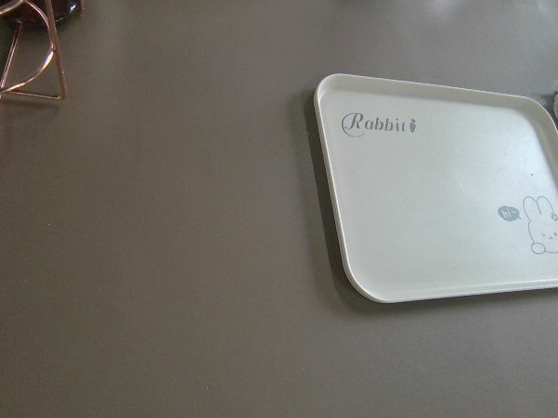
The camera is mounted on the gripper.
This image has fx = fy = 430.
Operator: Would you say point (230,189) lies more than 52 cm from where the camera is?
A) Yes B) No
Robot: B) No
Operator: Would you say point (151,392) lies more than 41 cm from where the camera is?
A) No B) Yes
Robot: A) No
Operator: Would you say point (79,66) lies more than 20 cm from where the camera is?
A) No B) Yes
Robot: B) Yes
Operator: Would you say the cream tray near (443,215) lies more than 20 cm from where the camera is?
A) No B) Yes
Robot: B) Yes
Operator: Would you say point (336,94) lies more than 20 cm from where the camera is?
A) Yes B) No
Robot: A) Yes
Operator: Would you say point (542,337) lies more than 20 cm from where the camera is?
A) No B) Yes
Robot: B) Yes
